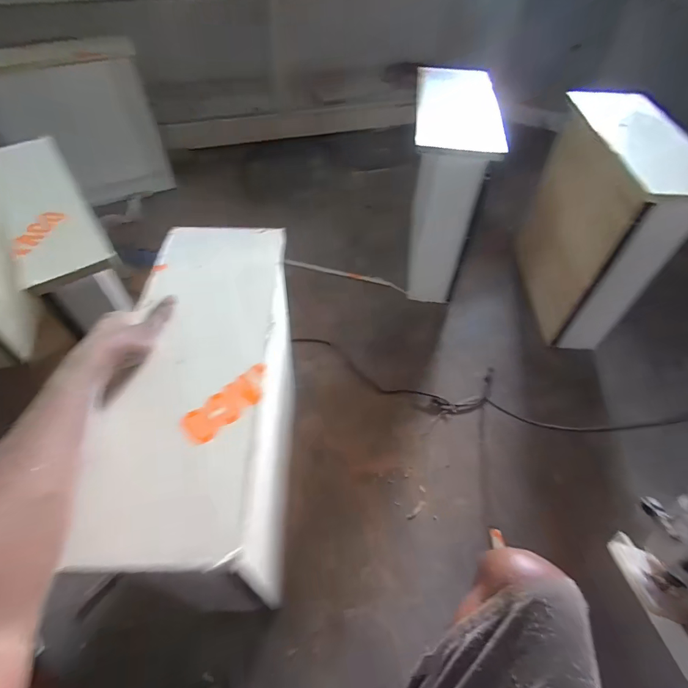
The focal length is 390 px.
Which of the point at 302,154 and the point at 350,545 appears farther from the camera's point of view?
the point at 302,154

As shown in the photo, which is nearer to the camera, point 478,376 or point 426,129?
point 426,129

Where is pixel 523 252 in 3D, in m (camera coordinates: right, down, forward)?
(0.522, -0.268, 1.136)

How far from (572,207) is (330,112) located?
6.006 feet

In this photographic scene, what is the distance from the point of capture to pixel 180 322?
493 mm

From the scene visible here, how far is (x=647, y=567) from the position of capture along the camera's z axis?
480mm

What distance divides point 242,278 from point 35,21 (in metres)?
2.118

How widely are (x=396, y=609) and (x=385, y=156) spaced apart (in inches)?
72.16

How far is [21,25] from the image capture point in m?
1.645

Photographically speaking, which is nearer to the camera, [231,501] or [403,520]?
[231,501]

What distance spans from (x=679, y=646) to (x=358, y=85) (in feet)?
8.397

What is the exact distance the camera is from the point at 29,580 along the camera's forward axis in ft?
0.853

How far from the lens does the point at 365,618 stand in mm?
689

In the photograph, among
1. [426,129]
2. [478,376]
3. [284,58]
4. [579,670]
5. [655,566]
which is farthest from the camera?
[284,58]

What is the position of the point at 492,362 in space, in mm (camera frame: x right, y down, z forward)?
(386, 47, 1013)

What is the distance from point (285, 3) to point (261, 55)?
0.263 meters

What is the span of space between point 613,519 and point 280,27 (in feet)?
7.939

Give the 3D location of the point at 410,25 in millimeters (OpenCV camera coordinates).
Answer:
(339, -1611, 1977)

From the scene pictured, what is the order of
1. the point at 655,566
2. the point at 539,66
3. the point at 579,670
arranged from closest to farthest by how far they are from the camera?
the point at 579,670, the point at 655,566, the point at 539,66

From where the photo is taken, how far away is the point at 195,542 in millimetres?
340

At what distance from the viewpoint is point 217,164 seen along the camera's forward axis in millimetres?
1716

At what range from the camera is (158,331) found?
18.81 inches

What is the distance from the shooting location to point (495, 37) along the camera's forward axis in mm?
1823
